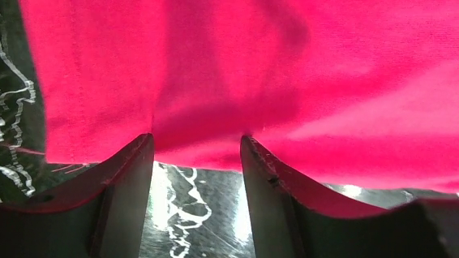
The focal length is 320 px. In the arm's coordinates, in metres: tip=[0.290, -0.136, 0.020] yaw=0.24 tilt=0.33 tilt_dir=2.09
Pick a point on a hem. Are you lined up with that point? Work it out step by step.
Hem: pixel (208, 161)
Going straight down, the gripper lands at: (198, 137)
Gap right in the picture ≈ 0.005 m
Gap up in the picture ≈ -0.016 m
Picture right, in the arm's axes = (cos(yaw), sin(yaw)) = (cos(0.24), sin(0.24)) = (0.971, 0.238)
Picture up, in the arm's axes = (-sin(yaw), cos(yaw)) = (-0.238, 0.971)
Move = gap right * picture right + gap up * picture up = 0.005 * (0.971, 0.238) + (-0.016) * (-0.238, 0.971) = (0.009, -0.014) m
Goal = tip + move = (0.290, -0.136) + (0.009, -0.014) = (0.299, -0.150) m
Distance to move = sqrt(0.009^2 + (-0.014)^2) = 0.017 m
Lined up (within 0.02 m)? 0.017 < 0.02, so yes
